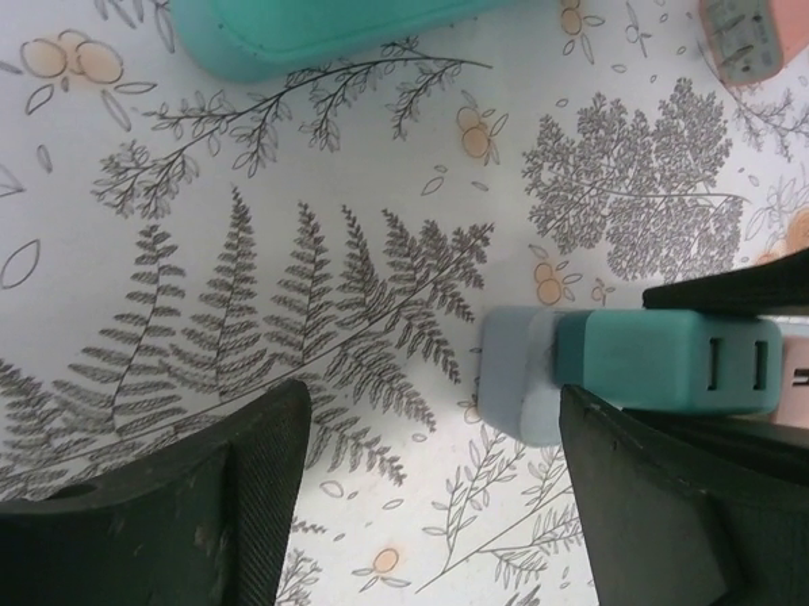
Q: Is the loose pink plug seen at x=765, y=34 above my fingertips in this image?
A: Yes.
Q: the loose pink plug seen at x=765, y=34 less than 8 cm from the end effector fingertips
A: No.
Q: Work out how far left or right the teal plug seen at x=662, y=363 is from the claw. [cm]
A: Roughly 5.5 cm right.
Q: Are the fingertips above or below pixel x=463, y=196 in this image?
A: The fingertips appear below pixel x=463, y=196 in the image.
